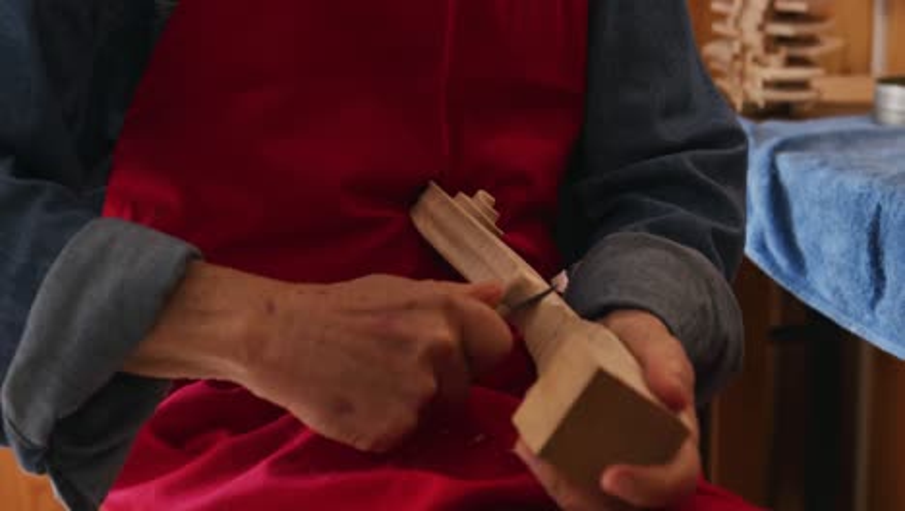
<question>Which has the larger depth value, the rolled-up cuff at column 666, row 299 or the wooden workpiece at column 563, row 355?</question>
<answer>the rolled-up cuff</answer>
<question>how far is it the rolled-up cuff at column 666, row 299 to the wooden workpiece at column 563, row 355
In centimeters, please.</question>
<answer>18.3 cm</answer>
